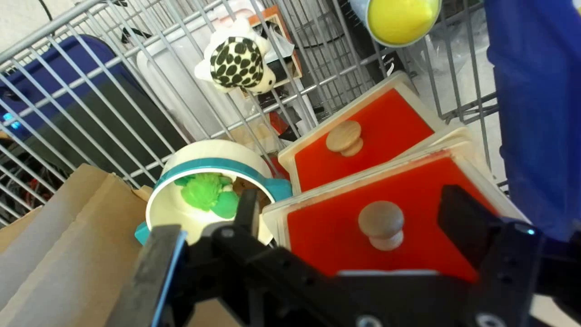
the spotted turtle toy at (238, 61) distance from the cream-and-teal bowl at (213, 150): 9 cm
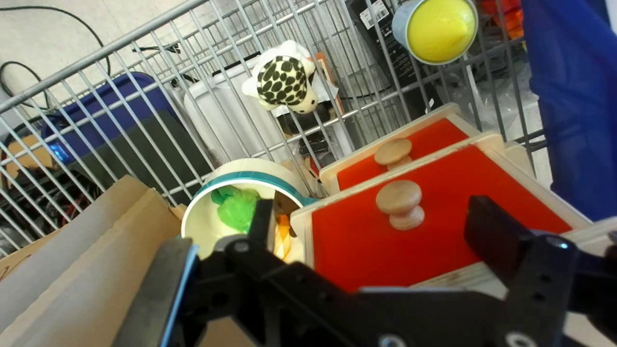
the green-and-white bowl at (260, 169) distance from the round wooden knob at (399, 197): 16 cm
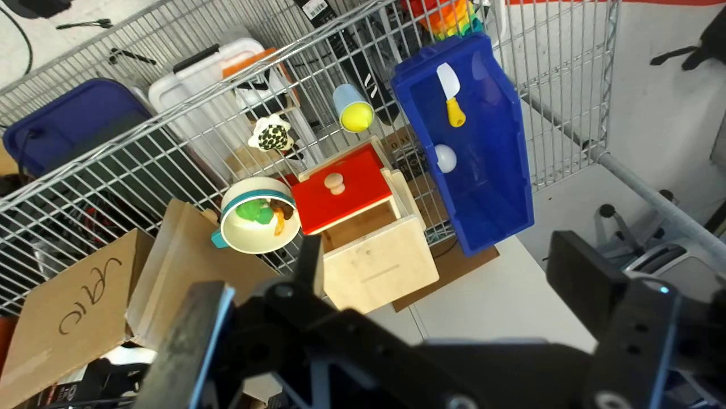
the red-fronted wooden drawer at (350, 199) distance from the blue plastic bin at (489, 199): 37 cm
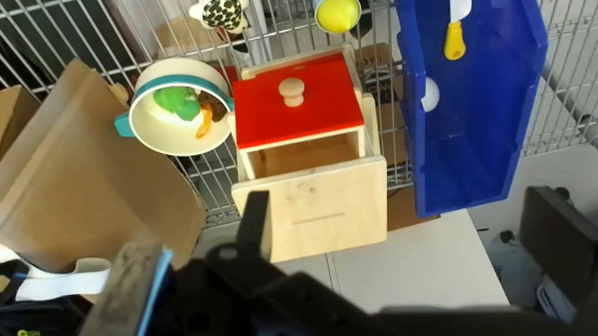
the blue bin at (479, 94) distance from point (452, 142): 11 cm
